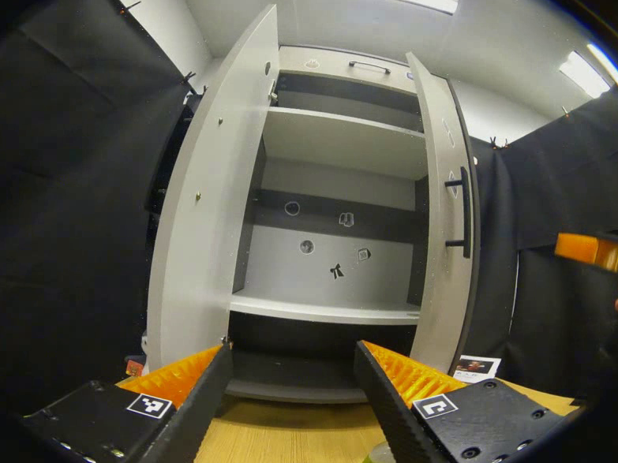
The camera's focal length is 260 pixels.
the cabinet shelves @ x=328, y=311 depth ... 461 millimeters
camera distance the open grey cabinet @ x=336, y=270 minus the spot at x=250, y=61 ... 453 millimeters
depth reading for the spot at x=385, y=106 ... 602 millimeters
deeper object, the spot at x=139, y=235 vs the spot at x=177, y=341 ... the spot at x=139, y=235
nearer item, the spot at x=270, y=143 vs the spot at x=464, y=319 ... the spot at x=464, y=319
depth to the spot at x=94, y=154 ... 569 millimeters
